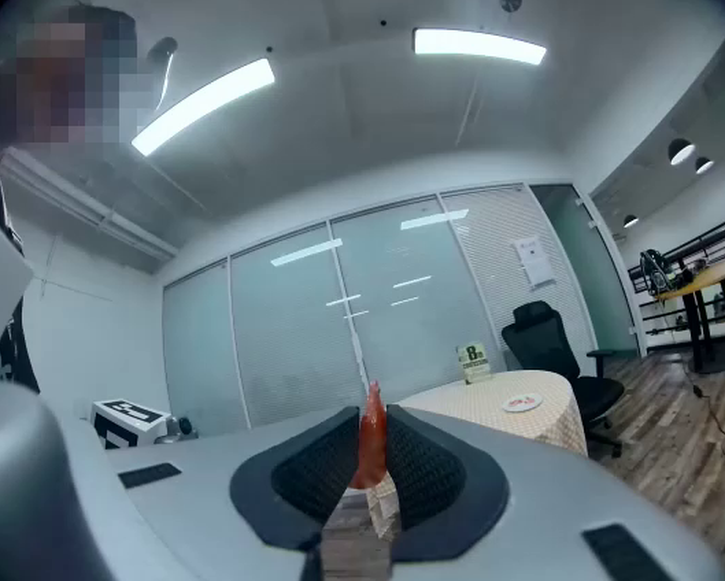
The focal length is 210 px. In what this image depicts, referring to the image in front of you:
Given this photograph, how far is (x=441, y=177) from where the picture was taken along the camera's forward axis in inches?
76.55

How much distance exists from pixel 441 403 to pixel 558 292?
5.239 feet

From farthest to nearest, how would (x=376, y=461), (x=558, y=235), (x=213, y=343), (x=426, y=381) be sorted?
1. (x=558, y=235)
2. (x=213, y=343)
3. (x=426, y=381)
4. (x=376, y=461)

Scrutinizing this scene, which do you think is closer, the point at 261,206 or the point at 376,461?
the point at 376,461

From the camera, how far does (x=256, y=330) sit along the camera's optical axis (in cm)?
167.9

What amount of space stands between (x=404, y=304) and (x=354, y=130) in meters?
2.142

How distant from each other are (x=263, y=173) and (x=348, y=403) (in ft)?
8.431

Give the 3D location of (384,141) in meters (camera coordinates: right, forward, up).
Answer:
(0.238, 2.137, 1.723)

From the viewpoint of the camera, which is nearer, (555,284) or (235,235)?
(555,284)

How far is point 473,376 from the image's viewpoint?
111.1cm

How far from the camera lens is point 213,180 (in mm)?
2186

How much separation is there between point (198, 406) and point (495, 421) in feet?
7.767

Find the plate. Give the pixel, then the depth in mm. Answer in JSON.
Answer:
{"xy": [524, 402], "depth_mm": 587}

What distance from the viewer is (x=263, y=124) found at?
185.9 cm

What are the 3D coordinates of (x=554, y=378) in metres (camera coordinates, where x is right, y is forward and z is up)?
(0.842, 0.658, -0.376)

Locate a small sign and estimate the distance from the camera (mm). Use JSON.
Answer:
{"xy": [476, 363], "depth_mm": 1114}

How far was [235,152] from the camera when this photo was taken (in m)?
2.015

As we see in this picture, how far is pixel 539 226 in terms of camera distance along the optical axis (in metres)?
1.672

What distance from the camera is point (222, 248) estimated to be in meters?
1.986
